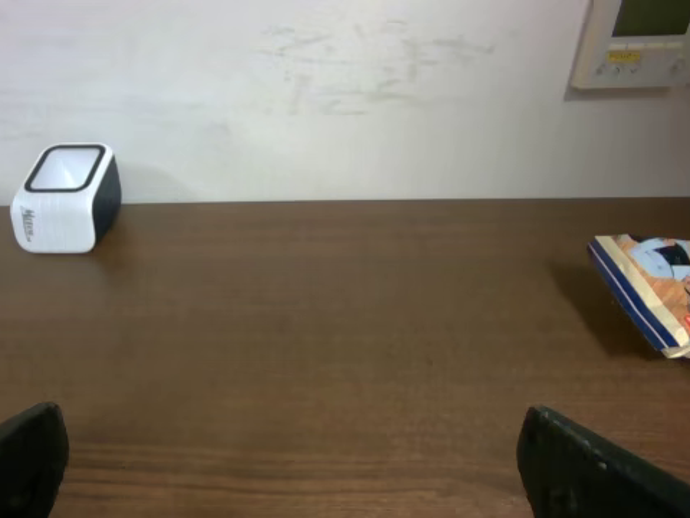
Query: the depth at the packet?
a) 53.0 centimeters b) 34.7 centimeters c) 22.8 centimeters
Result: b
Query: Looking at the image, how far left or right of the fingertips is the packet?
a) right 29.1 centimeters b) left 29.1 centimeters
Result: a
